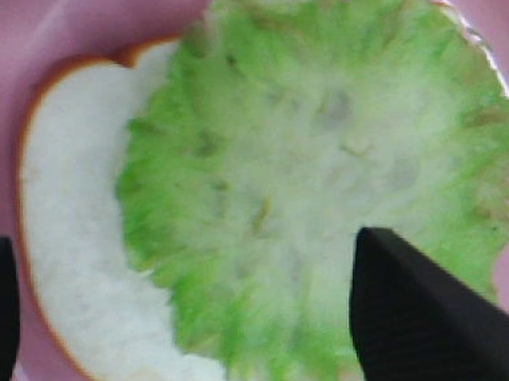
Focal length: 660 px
[INFO] the lettuce at (317, 175) left/right of gripper: Right.
[INFO] fingertip plane to the lettuce at (317, 175): 2.3 in.
